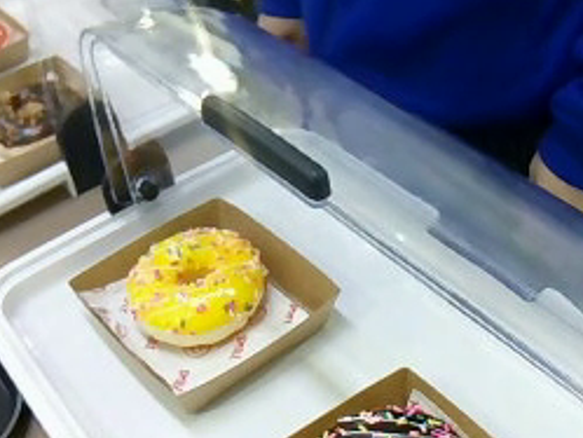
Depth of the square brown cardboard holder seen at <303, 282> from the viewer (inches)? Roughly 22.1 in from the viewpoint.
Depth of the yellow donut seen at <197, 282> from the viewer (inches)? Roughly 21.7 in from the viewpoint.
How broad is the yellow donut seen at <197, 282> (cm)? It measures about 9.2 cm.
